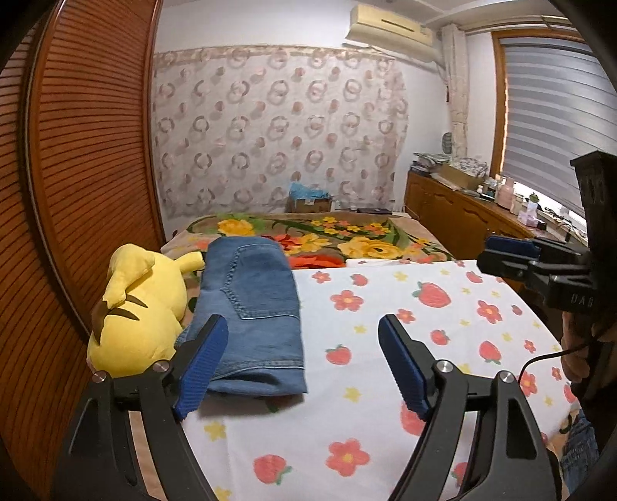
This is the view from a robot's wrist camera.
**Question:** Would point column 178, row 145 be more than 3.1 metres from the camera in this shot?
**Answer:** no

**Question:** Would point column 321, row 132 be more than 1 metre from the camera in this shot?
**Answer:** yes

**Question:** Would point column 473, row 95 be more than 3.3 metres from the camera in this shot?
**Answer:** no

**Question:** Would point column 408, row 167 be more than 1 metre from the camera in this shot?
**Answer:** yes

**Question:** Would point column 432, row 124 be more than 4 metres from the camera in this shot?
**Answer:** no

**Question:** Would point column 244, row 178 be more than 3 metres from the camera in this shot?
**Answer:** no

